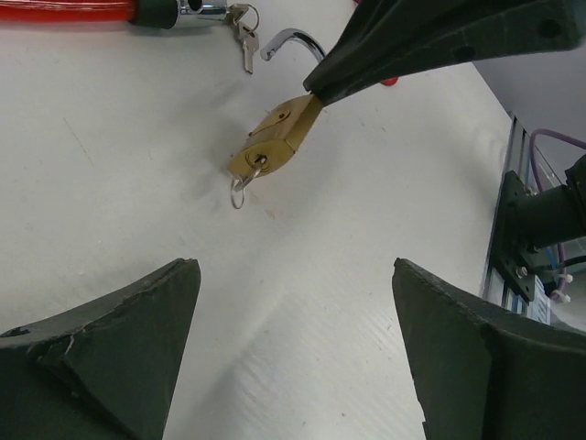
Find the depth of the padlock at (276, 142). A rough figure will do. About 167 mm.
I want to know how far the key at (256, 166) is from the camera. A rough figure will do. About 182 mm.
What's the depth of the spot at pixel (314, 409) in this frame? A rough figure will do. About 181 mm.
Determine whether the spot at pixel (366, 299) is positioned farther from the camera than the spot at pixel (270, 138). Yes.
depth of the spot at pixel (561, 149) relative to the spot at pixel (83, 280), how much more
A rough figure will do. About 505 mm.
How far are the padlock at (276, 142) and the key at (256, 166) from each other? A rough figure will do. About 20 mm.
